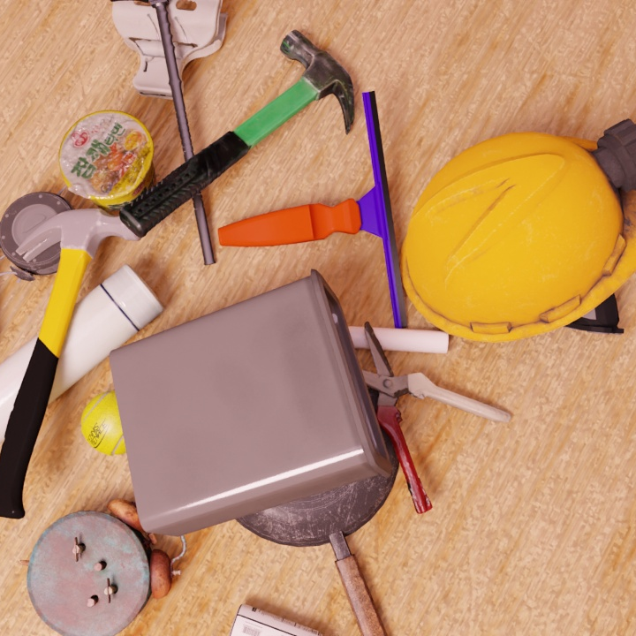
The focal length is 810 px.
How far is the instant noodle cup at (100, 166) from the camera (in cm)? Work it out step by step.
Endpoints: (107, 110), (108, 210)
True size: about 10.8 cm
Size in pixels = sqrt((108 - 107)^2 + (210 - 110)^2) = 100 px
Depth = focal length * true size / size in pixels = 810 * 10.8 / 100 = 87.5 cm
